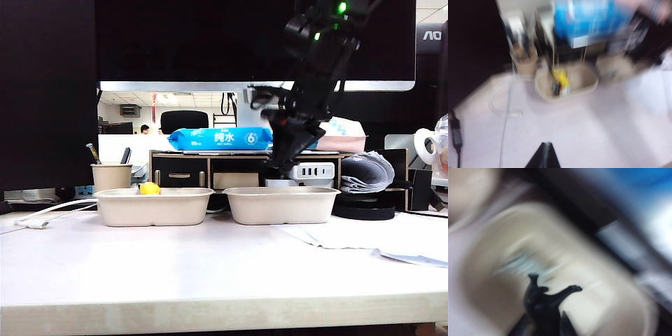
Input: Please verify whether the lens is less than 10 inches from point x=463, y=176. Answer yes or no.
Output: Yes.
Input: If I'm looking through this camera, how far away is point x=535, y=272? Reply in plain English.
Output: It's about 7.5 inches away.
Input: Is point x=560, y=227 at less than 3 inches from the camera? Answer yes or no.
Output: No.
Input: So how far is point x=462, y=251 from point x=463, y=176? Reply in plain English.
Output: roughly 3.6 inches
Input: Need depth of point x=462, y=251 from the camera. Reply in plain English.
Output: It's roughly 7.5 inches from the lens.
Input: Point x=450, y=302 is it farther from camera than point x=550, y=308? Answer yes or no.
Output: Yes.
